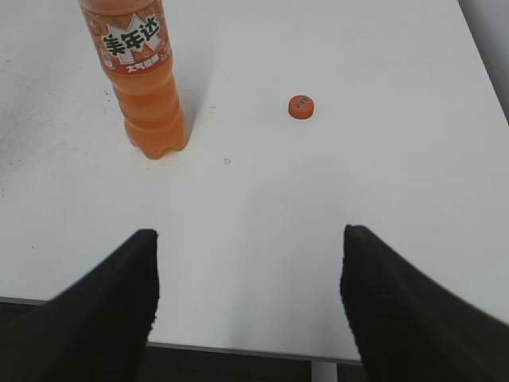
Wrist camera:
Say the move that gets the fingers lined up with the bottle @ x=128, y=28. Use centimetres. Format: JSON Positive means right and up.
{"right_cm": -8.8, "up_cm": 5.3}
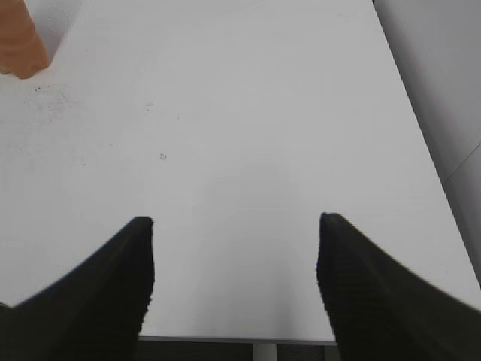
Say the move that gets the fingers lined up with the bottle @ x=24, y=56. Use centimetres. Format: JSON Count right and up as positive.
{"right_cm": -25.0, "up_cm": 0.9}
